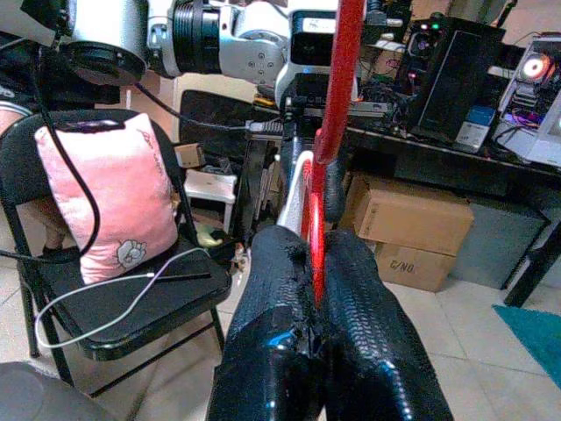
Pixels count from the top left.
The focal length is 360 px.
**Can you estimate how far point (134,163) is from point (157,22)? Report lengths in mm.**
600 millimetres.

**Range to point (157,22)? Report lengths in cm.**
30.5 centimetres.

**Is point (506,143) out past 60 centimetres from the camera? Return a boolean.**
True

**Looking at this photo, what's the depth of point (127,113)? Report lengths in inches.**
35.8 inches.

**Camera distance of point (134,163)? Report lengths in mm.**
851 millimetres.

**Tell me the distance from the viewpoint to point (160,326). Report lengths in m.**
0.797 metres.

